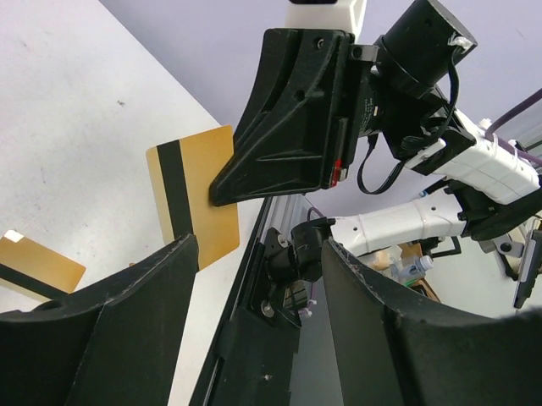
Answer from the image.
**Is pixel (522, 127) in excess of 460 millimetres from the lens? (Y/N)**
Y

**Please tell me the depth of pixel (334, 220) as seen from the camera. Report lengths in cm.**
It's roughly 52.9 centimetres from the lens.

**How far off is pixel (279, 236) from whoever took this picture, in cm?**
The camera is 66.4 centimetres from pixel (279, 236).

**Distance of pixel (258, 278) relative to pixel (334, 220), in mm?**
Straight line: 163 millimetres.

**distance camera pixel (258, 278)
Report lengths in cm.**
Depth: 57.0 centimetres.

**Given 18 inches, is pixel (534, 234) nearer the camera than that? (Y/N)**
N

